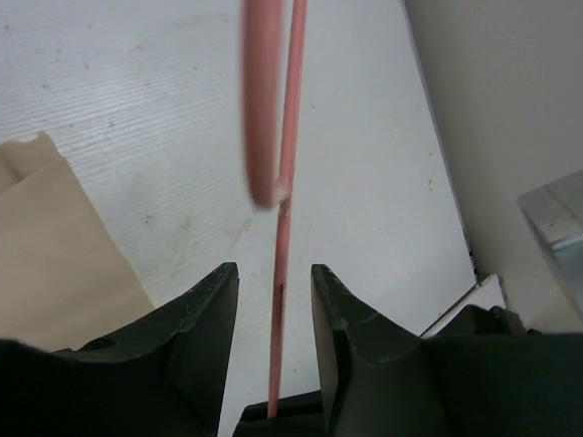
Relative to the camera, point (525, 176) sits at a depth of 495 mm.
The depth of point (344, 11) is 426 mm.
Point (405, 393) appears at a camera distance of 48 mm.
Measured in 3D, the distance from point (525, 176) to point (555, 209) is 439 mm.
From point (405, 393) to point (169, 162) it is 306 mm.
